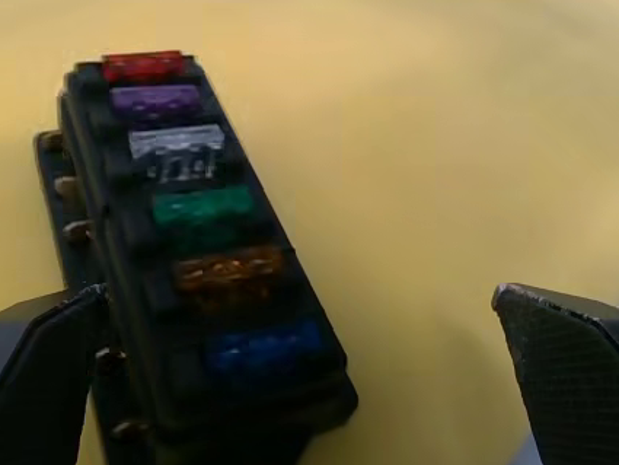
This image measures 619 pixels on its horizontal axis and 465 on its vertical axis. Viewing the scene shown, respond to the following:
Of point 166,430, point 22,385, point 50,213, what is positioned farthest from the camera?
point 50,213

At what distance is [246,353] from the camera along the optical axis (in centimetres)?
9.6

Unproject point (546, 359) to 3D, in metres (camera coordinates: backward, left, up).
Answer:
(-0.090, -0.036, -0.019)

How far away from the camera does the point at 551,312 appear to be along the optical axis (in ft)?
0.29

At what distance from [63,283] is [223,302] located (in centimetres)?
5.6

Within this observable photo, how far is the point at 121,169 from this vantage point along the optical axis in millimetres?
118

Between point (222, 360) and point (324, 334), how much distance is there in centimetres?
2.0

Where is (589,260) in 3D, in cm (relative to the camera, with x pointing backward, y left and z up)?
(-18.8, -8.7, -0.9)

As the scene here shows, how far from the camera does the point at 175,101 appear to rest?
13.5 cm

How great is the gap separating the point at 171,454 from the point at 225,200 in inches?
2.02

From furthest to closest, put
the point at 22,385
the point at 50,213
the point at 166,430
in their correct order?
the point at 50,213 > the point at 166,430 > the point at 22,385

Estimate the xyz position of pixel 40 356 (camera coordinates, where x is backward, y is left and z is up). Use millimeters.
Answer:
(-69, 34, -16)

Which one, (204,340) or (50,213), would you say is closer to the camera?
(204,340)

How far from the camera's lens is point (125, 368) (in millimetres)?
103

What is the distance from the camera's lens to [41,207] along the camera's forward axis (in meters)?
0.15

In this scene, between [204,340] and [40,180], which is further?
[40,180]

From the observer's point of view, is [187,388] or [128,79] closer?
[187,388]

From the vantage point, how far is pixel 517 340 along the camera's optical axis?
10.1 cm

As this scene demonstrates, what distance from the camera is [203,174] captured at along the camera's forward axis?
125mm

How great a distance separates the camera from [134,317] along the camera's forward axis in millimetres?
100

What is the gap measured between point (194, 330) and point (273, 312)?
15 millimetres
